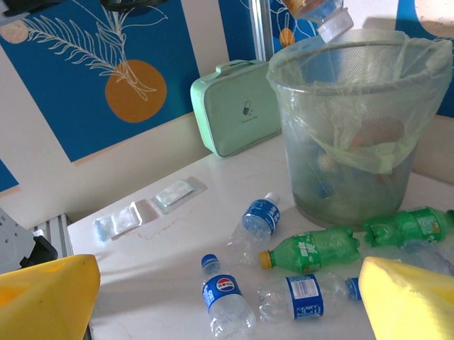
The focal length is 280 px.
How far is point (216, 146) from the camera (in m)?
0.78
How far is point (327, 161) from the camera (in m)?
0.44
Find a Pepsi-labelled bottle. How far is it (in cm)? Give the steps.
Position in the image: (232, 315)
Edge pixels: (205, 302), (241, 293)
Size in pixels = √((241 - 205)² + (302 - 293)²) = 37 px
True size ≈ 5.4 cm
Depth = focal length × true size / size in pixels = 280 × 5.4 / 37 = 40.9 cm
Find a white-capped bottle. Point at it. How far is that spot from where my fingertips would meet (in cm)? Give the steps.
Where the fingertips would meet: pixel (229, 269), depth ≈ 9.4 cm
White-capped bottle: pixel (250, 239), depth ≈ 49.9 cm
Forward = object depth - fingertip depth = 49.9 - 9.4 = 40.5 cm
Right of the fingertips ≈ 4.2 cm
Down from the fingertips ≈ 9.0 cm
Distance = √(forward² + right² + down²) = √(40.5² + 4.2² + 9.0²) = 41.7 cm
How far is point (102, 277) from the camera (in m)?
0.54
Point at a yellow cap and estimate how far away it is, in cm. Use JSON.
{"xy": [265, 258], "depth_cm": 45.7}
